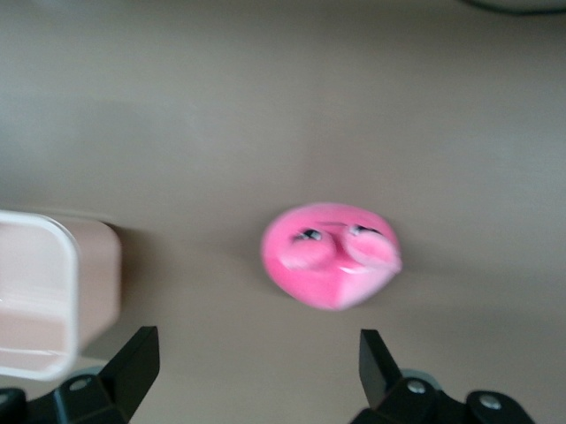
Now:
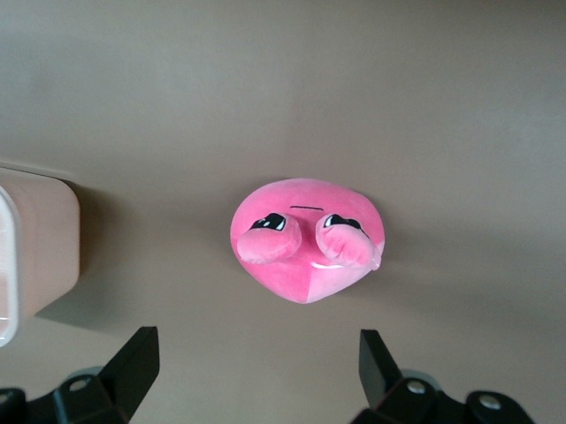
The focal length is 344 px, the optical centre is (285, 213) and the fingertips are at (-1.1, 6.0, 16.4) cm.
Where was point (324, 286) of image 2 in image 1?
[355, 290]
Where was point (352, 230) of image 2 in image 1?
[378, 236]
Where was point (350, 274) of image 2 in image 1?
[376, 278]
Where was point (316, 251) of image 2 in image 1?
[345, 258]
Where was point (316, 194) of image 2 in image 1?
[338, 213]
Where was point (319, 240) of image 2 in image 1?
[349, 247]
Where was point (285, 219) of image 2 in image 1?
[319, 231]
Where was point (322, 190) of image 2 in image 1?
[342, 210]
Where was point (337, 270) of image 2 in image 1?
[365, 275]
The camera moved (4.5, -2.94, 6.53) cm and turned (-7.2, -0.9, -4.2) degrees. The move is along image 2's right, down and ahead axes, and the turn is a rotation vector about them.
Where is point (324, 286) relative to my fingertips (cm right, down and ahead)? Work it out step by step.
In image 1: (355, 290)
Lens distortion: small
With the camera's turn undone = (355, 290) rotated by (7.2, 0.9, 4.2) degrees = (355, 251)
Shift in y = 251 - 286 = -35 px
Pixels from centre = 251 - 213 = 38 px
Depth = (focal length × move down - pixels from centre × move ahead) / shift = (344 × (-2.94) - 38 × 6.53) / (-35) = (-1011.36 - 248.14) / (-35) = -1259.5 / (-35) = 36.0 cm
Right of the camera = (x - centre x) × depth / focal length = (324 - 285) × 36.0 / 344 = 4.1 cm
Down from the camera = (y - centre y) × depth / focal length = (286 - 213) × 36.0 / 344 = 7.6 cm
Offset = (right, down, depth) - fingertips = (4.1, 7.6, 36.0) - (-1.1, 6.0, 16.4) = (5.2, 1.6, 19.6) cm
Would the fingertips close on that exact spot? no
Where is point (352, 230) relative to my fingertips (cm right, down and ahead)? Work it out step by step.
In image 1: (378, 236)
Lens distortion: small
With the camera's turn undone = (378, 236) rotated by (7.2, 0.9, 4.2) degrees = (383, 200)
Shift in x = 383 - 352 = 31 px
Pixels from centre = 383 - 285 = 98 px
Depth = (focal length × move right - pixels from centre × move ahead) / shift = (344 × 4.5 - 98 × 6.53) / 31 = (1548 - 639.94) / 31 = 908.06 / 31 = 29.3 cm
Right of the camera = (x - centre x) × depth / focal length = (352 - 285) × 29.3 / 344 = 5.7 cm
Down from the camera = (y - centre y) × depth / focal length = (230 - 213) × 29.3 / 344 = 1.4 cm
Offset = (right, down, depth) - fingertips = (5.7, 1.4, 29.3) - (-1.1, 6.0, 16.4) = (6.8, -4.6, 12.9) cm
Would the fingertips close on that exact spot? no
